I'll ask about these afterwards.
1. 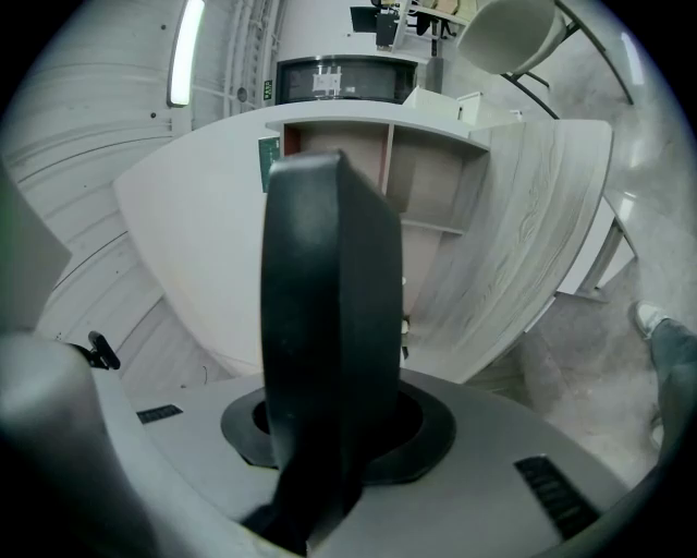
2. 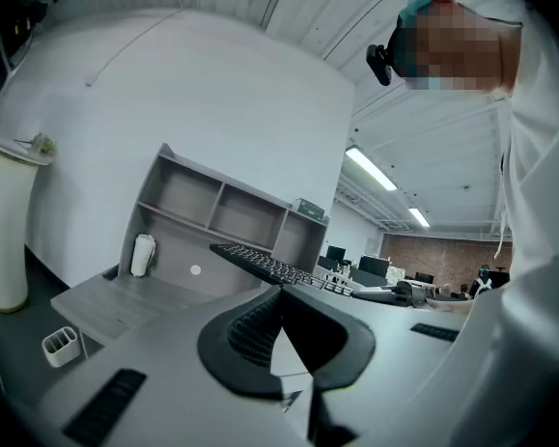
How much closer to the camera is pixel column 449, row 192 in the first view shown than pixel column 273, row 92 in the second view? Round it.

0.27 m.

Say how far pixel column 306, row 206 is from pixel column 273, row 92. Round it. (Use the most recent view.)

Around 0.81 m.

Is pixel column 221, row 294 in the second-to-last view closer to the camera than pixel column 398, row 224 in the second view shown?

Yes.

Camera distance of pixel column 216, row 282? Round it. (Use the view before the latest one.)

Around 0.86 m.

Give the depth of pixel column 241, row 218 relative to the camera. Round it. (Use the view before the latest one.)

Around 0.62 m.

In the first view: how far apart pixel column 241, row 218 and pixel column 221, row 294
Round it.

Around 0.61 m.

